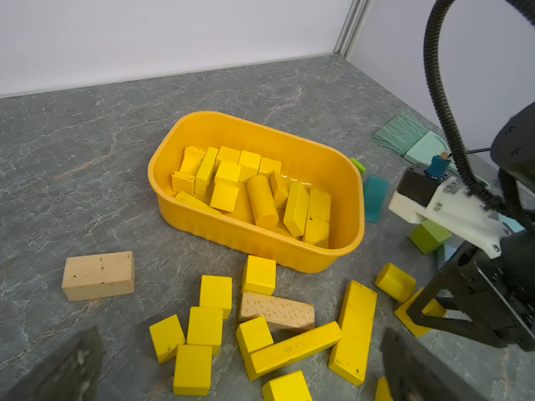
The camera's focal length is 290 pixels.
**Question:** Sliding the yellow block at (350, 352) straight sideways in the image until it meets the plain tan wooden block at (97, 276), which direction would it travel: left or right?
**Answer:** Left.

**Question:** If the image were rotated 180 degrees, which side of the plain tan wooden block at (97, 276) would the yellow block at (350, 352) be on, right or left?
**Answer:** Left.

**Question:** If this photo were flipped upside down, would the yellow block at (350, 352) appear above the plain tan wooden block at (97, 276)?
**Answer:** Yes.

